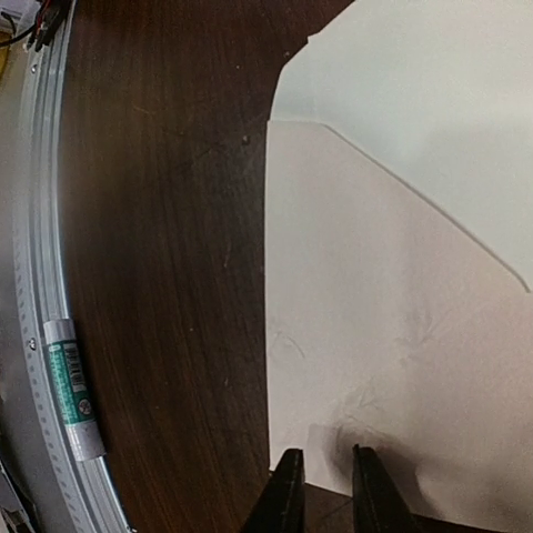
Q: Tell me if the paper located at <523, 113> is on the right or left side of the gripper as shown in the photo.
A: right
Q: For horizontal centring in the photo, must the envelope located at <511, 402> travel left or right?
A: left
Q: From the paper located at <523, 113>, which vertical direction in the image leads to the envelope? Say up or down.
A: down
